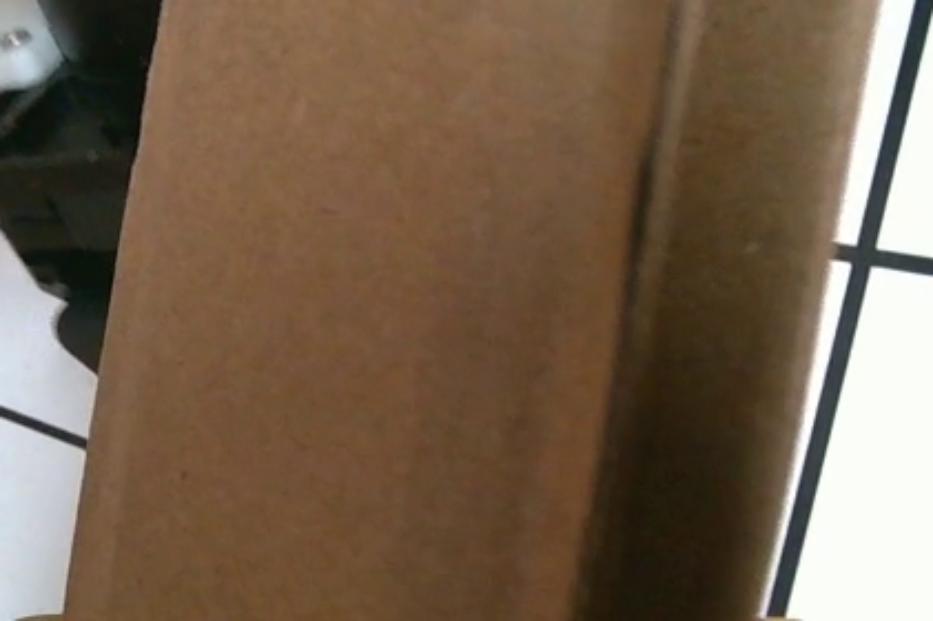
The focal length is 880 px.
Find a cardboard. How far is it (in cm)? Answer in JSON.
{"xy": [506, 83], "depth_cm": 6.5}
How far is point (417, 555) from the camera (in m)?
0.067
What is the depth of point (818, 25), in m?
0.063
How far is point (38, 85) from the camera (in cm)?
15.3
